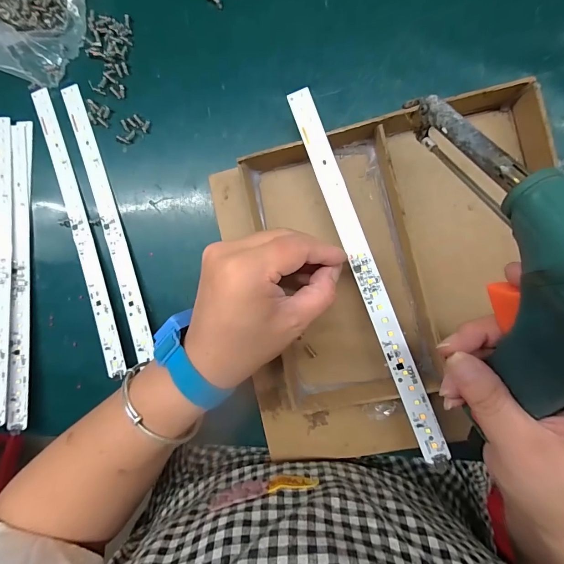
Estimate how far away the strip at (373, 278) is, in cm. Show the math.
Edge pixels: (295, 90), (440, 462)
Real span: about 29.2 cm
Span in pixels = sqrt((440 - 295)^2 + (462 - 90)^2) = 399 px
Focal length: about 350 px
Depth = focal length * real span / span in pixels = 350 * 29.2 / 399 = 25.6 cm
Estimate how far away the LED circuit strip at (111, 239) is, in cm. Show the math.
Edge pixels: (71, 85), (148, 359)
Real span: about 26.2 cm
Span in pixels = sqrt((148 - 71)^2 + (359 - 85)^2) = 285 px
Depth = focal length * real span / span in pixels = 350 * 26.2 / 285 = 32.2 cm
